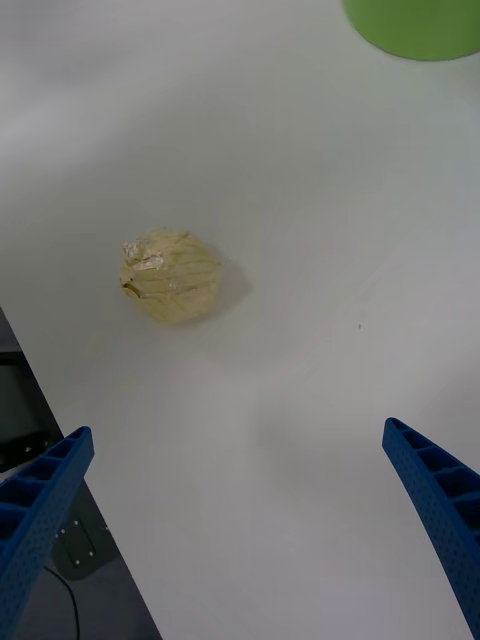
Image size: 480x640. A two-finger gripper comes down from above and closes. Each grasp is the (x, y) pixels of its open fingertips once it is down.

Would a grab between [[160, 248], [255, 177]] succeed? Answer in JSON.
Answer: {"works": false, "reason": "finger_hits_object"}

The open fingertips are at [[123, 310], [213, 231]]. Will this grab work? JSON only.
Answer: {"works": true}

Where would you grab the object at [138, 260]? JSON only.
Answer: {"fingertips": [[136, 325], [210, 230]]}

